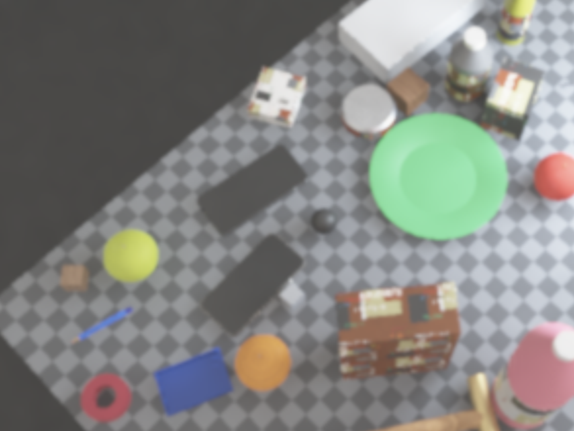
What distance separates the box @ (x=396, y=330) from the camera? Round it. That's 1.1 meters.
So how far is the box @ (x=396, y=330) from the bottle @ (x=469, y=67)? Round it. 0.4 meters or so.
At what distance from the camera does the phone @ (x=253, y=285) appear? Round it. The depth is 1.3 meters.
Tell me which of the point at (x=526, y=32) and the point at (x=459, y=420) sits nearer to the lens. It looks like the point at (x=459, y=420) is nearer.
